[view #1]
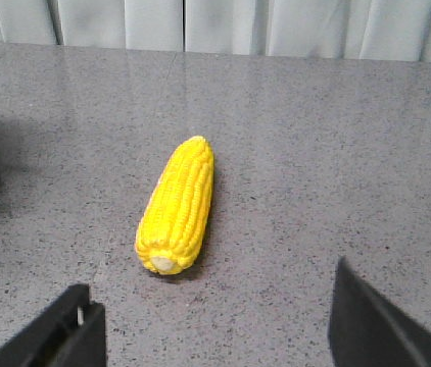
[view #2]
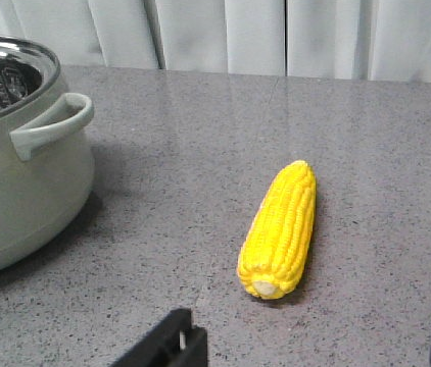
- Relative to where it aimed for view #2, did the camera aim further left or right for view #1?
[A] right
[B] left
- A
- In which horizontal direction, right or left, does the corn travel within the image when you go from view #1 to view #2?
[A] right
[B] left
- A
